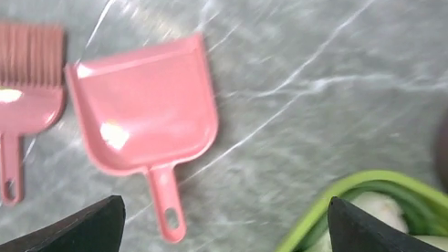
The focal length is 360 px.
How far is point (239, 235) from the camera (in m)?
0.416
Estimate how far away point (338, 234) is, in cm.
13.5
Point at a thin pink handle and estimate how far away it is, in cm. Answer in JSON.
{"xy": [8, 143], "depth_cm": 39.1}
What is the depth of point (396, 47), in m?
0.382
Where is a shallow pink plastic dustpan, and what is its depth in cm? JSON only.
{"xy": [144, 102], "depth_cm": 38.6}
